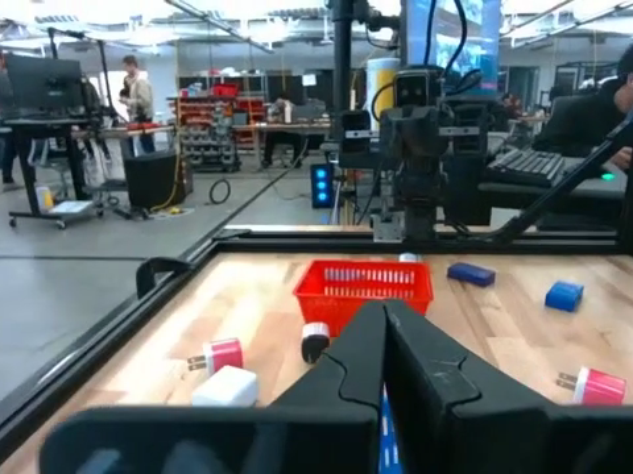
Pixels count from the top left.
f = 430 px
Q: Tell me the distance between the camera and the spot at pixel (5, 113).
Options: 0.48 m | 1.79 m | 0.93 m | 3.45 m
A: 3.45 m
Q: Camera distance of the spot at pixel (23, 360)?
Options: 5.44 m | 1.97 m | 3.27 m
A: 1.97 m
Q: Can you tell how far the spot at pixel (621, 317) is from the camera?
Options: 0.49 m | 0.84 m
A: 0.49 m
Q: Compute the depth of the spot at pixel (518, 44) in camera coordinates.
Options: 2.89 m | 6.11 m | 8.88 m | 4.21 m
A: 4.21 m
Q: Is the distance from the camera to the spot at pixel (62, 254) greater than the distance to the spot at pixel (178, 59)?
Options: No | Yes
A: No
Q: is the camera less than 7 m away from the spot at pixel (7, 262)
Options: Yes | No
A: Yes
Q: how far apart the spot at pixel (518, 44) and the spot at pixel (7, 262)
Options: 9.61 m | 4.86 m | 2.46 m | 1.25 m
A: 4.86 m
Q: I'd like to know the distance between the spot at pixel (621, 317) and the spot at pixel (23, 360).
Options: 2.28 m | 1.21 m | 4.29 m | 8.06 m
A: 2.28 m
